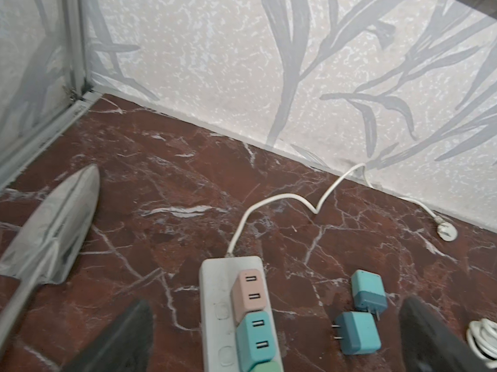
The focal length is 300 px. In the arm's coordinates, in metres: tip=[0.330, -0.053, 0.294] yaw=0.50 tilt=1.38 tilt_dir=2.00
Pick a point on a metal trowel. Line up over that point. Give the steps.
Metal trowel: pixel (40, 254)
Where the gripper would land: below the image
Gap right in the image: about -0.177 m
Gap up in the image: about 0.145 m
Image right, in the arm's axes = (cos(yaw), sin(yaw)) = (cos(0.50), sin(0.50)) = (0.878, 0.479)
Image up, in the arm's axes = (-sin(yaw), cos(yaw)) = (-0.479, 0.878)
Move = gap right * image right + gap up * image up = -0.177 * (0.878, 0.479) + 0.145 * (-0.479, 0.878) = (-0.225, 0.043) m
Goal = tip + move = (0.330, -0.053) + (-0.225, 0.043) = (0.105, -0.010) m
Distance to move = sqrt((-0.225)^2 + 0.043^2) = 0.229 m
Already lined up (within 0.02 m)? 0.229 >= 0.02, so no
